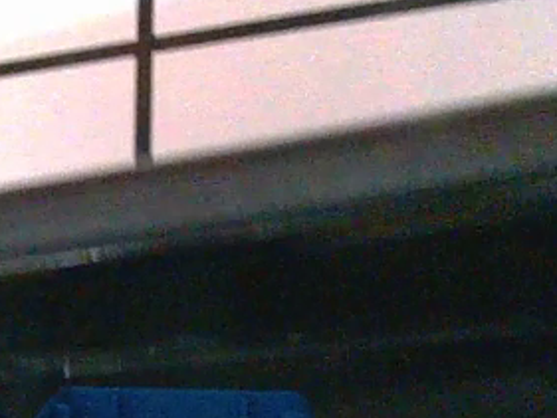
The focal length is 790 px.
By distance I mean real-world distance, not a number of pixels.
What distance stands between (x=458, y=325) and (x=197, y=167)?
73mm

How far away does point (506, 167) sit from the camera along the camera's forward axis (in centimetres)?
6.9

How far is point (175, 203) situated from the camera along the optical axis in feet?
0.24

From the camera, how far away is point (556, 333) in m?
0.14

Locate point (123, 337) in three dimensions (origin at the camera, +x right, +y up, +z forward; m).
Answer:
(-0.025, -0.021, 0.123)

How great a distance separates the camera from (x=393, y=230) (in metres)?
0.07

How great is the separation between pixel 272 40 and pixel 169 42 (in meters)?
0.02

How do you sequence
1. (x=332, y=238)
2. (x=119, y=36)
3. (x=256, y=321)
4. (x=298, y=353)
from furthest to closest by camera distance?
(x=119, y=36) > (x=298, y=353) > (x=256, y=321) > (x=332, y=238)

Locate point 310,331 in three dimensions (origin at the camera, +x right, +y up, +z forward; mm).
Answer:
(5, -20, 133)

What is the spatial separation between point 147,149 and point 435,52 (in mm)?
59

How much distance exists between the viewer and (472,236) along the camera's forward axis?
0.253ft

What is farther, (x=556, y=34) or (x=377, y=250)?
(x=556, y=34)

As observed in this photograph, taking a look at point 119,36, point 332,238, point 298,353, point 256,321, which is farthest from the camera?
point 119,36

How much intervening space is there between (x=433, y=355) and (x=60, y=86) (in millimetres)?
96

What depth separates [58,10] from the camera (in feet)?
0.58

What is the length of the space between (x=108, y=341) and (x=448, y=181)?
7.5 cm

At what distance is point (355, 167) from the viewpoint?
0.235 ft

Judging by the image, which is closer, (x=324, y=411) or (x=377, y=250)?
(x=377, y=250)

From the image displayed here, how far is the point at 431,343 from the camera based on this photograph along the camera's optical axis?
0.14m

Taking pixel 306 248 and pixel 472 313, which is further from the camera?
pixel 472 313

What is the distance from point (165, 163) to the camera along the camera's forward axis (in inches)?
3.02

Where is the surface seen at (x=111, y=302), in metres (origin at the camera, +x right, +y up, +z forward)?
(-0.021, -0.012, 0.096)
